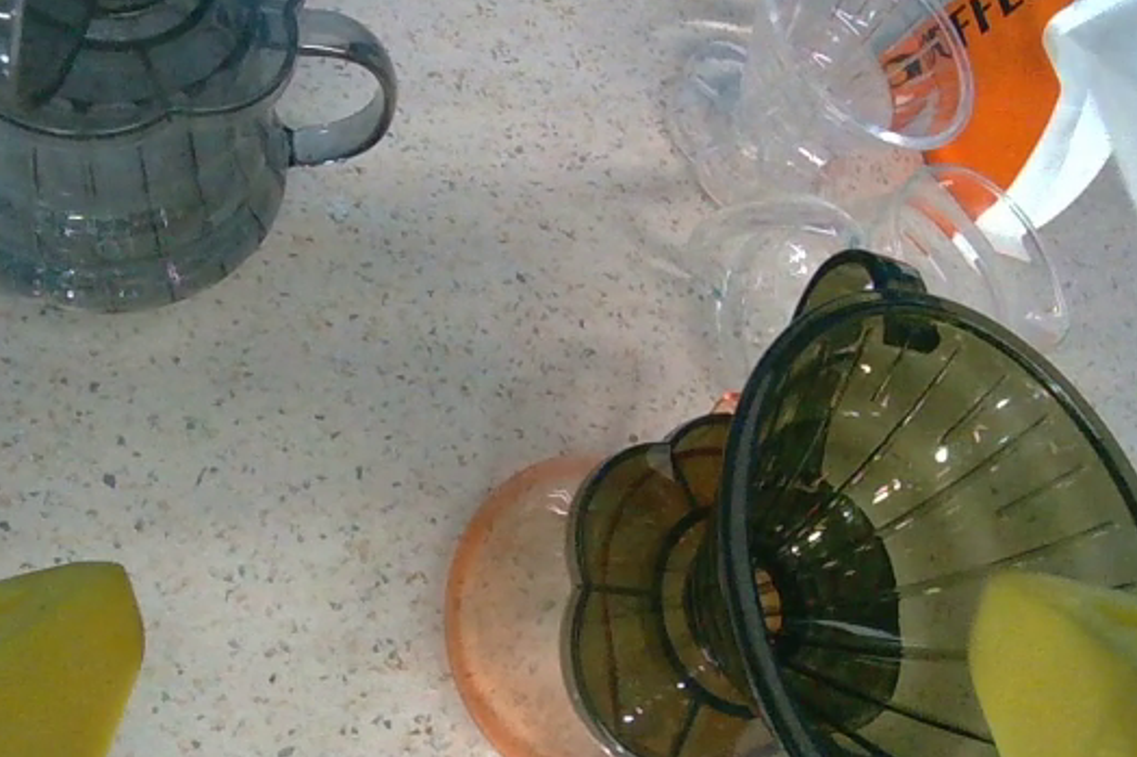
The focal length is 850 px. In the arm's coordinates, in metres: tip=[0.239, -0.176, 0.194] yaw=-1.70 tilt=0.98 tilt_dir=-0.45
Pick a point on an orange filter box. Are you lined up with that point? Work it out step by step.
Orange filter box: at (1007, 57)
Spot straight below the gripper: (285, 661)
Gap right in the picture ≈ 0.289 m
Gap up in the picture ≈ 0.273 m
Picture right, in the arm's axes = (cos(yaw), sin(yaw)) = (cos(-1.70), sin(-1.70)) = (-0.129, -0.992)
Picture up, in the arm's axes = (-sin(yaw), cos(yaw)) = (0.992, -0.129)
Move = gap right × picture right + gap up × picture up = 0.289 × (-0.129, -0.992) + 0.273 × (0.992, -0.129) = (0.234, -0.322) m
Goal = tip + move = (0.239, -0.176) + (0.234, -0.322) = (0.473, -0.498) m
Length of the move = √(0.234² + (-0.322)²) = 0.398 m
Lined up (within 0.02 m)? 0.398 ≥ 0.02, so no
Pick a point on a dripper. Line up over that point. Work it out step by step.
Dripper: at (931, 523)
Spot straight below the gripper: (285, 661)
Gap right in the picture ≈ 0.121 m
Gap up in the picture ≈ 0.029 m
Picture right, in the arm's axes = (cos(yaw), sin(yaw)) = (cos(-1.70), sin(-1.70)) = (-0.129, -0.992)
Picture up, in the arm's axes = (-sin(yaw), cos(yaw)) = (0.992, -0.129)
Move = gap right × picture right + gap up × picture up = 0.121 × (-0.129, -0.992) + 0.029 × (0.992, -0.129) = (0.013, -0.124) m
Goal = tip + move = (0.239, -0.176) + (0.013, -0.124) = (0.252, -0.300) m
Length of the move = √(0.013² + (-0.124)²) = 0.125 m
Already lined up (within 0.02 m)? 0.125 ≥ 0.02, so no
